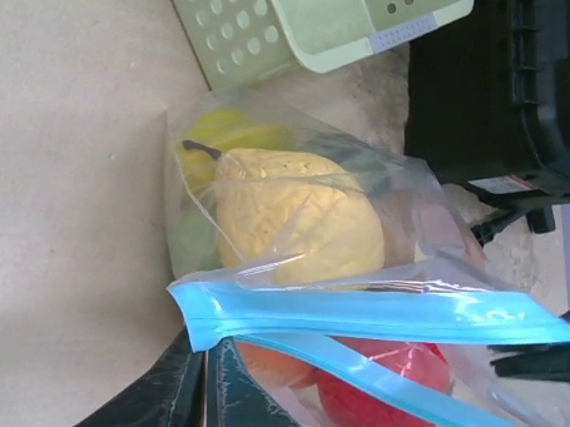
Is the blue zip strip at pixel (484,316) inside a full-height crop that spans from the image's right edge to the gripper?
yes

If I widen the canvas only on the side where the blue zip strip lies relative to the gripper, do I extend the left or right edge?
right

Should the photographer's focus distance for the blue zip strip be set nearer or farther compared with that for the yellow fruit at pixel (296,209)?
nearer

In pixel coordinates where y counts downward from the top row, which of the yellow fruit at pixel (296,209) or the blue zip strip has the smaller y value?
the yellow fruit

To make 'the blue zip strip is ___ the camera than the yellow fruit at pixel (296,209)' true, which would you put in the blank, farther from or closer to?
closer to

